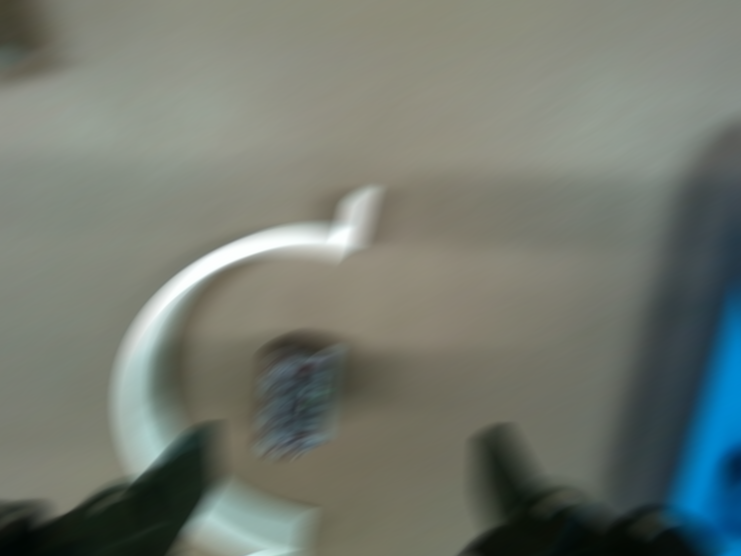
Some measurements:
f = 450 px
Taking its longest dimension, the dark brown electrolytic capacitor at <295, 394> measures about 2.1 inches.
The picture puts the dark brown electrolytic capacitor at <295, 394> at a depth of 7.5 inches.
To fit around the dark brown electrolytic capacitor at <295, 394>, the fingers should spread 1.1 inches.
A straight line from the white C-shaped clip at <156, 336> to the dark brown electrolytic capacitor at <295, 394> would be 2.6 inches long.
